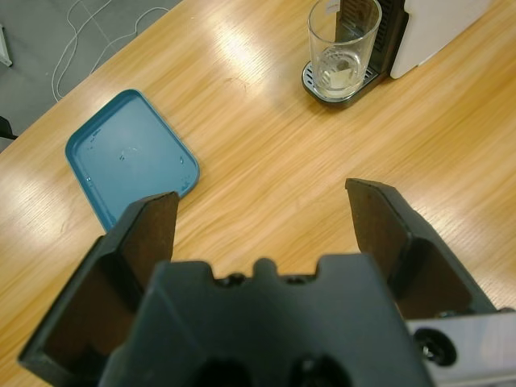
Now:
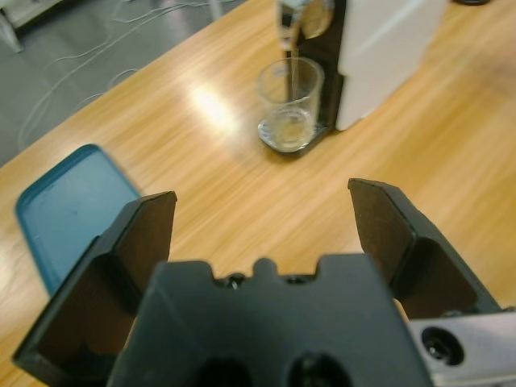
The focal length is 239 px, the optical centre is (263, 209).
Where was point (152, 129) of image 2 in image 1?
[190, 74]
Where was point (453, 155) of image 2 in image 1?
[515, 113]
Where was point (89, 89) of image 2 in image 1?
[115, 30]
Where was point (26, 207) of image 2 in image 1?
[75, 151]
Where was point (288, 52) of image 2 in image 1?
out of view
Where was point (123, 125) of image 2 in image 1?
[161, 69]
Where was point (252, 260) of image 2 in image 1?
[290, 211]
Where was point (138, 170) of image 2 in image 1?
[178, 118]
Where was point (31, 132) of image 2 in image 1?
[63, 78]
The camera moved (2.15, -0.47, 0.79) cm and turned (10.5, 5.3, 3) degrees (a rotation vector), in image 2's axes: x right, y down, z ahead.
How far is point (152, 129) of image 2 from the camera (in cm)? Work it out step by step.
In image 1: (190, 74)
Lens distortion: small
Corrected for the turn = (190, 74) rotated by (-10.5, -5.3, -3) degrees = (166, 128)
Parallax in x = 166 - 152 = 14 px
Pixels from centre = 166 - 263 = -97 px
Depth = (focal length * move right - pixels from centre * move ahead) / parallax = (239 * 2.15 - (-97) * 0.79) / 14 = (513.85 - (-76.63)) / 14 = 590.48 / 14 = 42.2 cm
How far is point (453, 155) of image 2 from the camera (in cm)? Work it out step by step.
In image 1: (515, 113)
Lens distortion: too large to triangulate
Depth: about 31.9 cm
